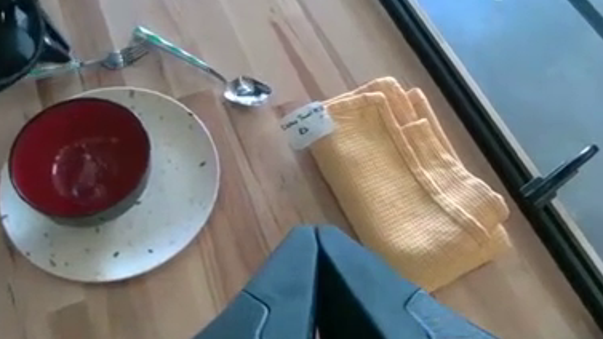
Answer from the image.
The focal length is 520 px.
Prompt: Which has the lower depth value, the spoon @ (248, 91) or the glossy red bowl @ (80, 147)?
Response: The glossy red bowl.

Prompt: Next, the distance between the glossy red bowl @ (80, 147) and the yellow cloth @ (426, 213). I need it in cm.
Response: 31.8 cm.

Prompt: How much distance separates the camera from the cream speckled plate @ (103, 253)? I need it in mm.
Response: 458 mm.

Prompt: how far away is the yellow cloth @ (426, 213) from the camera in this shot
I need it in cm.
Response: 46.9 cm.

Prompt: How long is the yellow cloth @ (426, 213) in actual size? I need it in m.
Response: 0.198 m.

